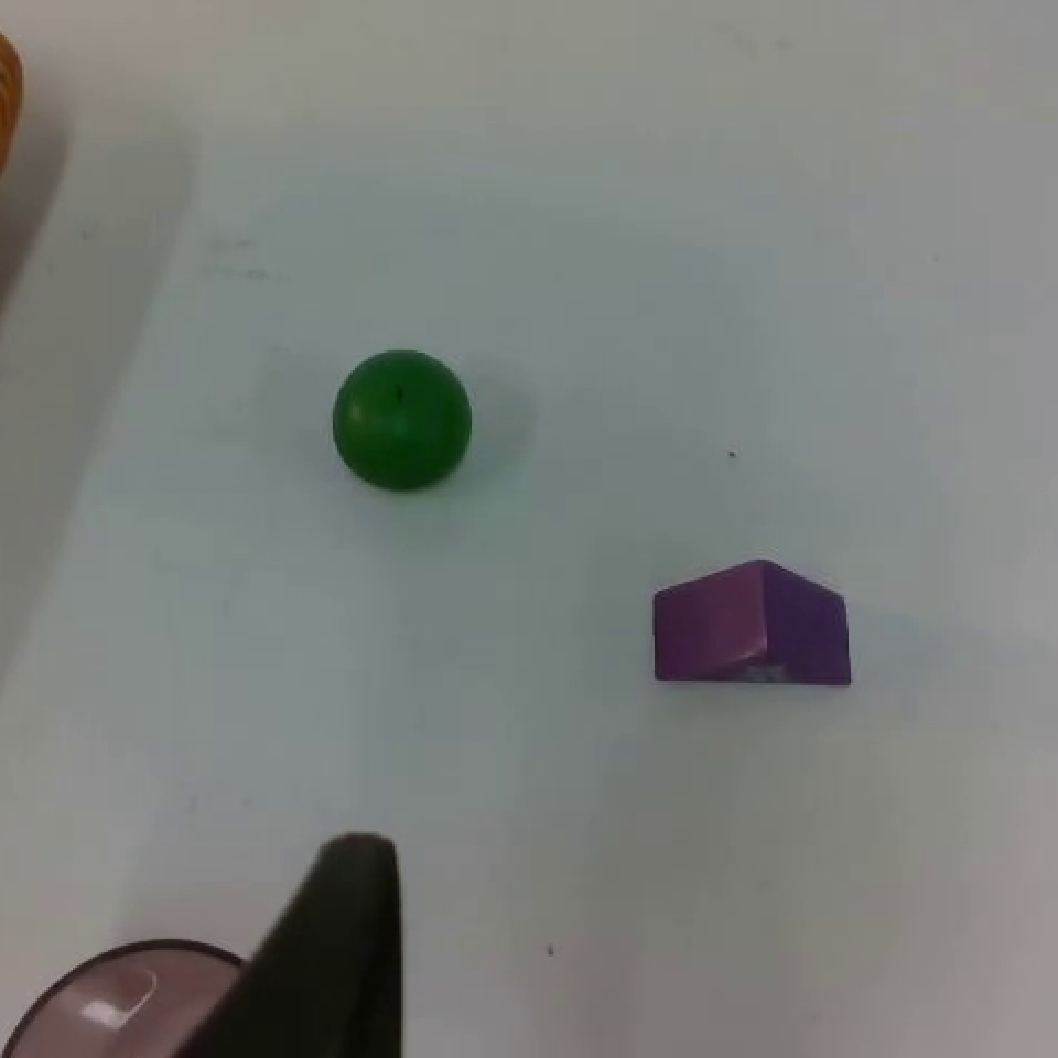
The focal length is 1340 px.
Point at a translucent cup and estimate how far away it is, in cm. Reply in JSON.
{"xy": [120, 1001], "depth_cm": 29.7}
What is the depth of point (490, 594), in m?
0.428
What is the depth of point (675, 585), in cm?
41.9
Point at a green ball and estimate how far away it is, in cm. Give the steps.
Position in the image: (400, 417)
Edges: (333, 420), (472, 420)
Size in the image = 472 - 333 = 139 px
True size ≈ 4.4 cm
Depth = focal length × true size / size in the image = 1340 × 4.4 / 139 = 42.4 cm
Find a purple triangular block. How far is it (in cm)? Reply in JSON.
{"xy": [748, 622], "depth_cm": 38.9}
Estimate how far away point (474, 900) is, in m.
0.389
